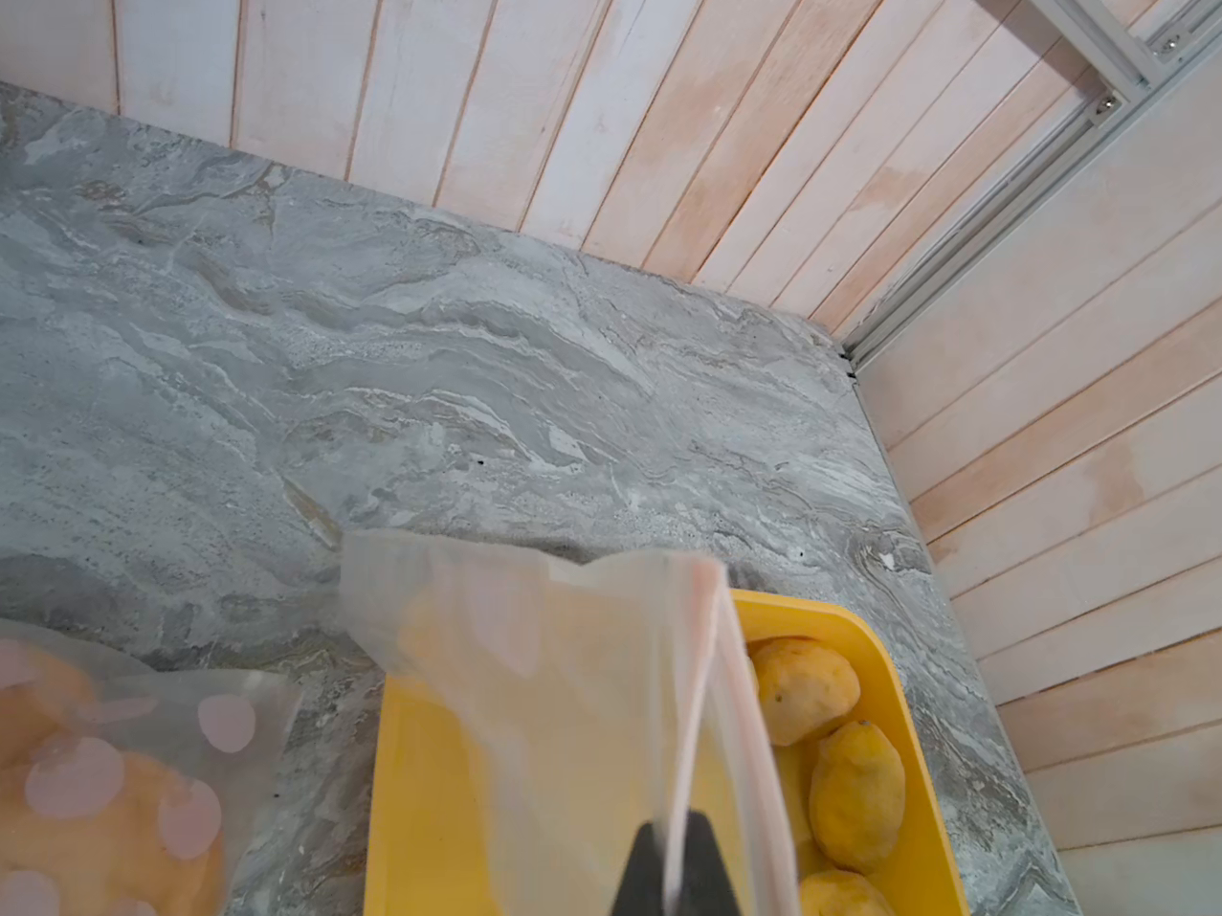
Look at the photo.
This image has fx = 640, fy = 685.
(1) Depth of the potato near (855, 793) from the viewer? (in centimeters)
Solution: The potato near (855, 793) sits about 40 centimeters away.
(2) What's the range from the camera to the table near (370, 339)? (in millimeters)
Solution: 447 millimeters from the camera.
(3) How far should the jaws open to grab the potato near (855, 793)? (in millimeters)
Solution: Probably around 59 millimeters.
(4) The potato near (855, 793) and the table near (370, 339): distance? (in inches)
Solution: Roughly 17 inches.
